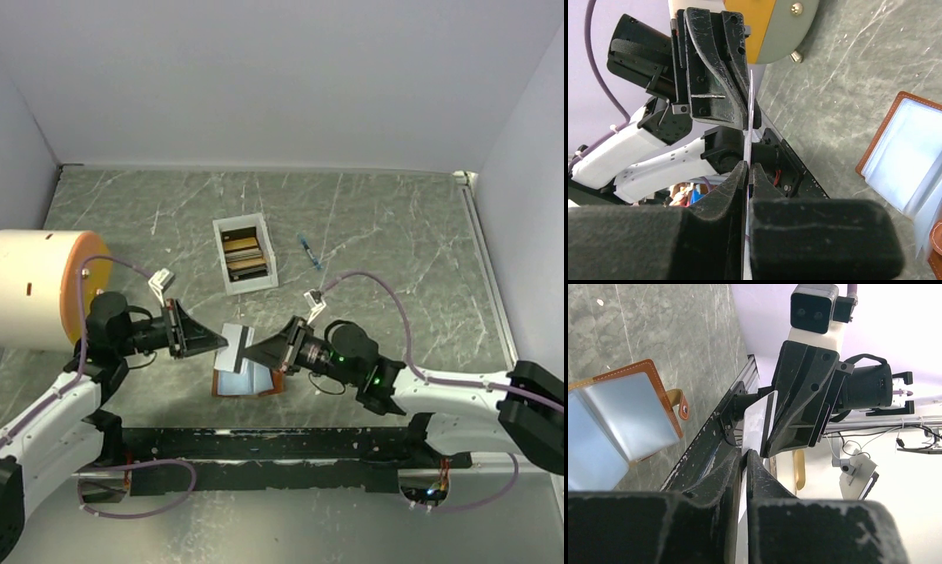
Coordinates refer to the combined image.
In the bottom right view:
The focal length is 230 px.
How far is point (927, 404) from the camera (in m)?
0.782
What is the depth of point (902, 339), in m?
0.676
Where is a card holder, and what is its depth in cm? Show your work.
Location: (623, 418)
Endpoints: (597, 376), (627, 470)
Span in pixels = sqrt((627 - 597)^2 + (470 - 376)^2) = 99 px
Real span: about 10.0 cm
Depth = focal length * real span / span in pixels = 230 * 10.0 / 99 = 23.2 cm
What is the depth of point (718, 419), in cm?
48.9
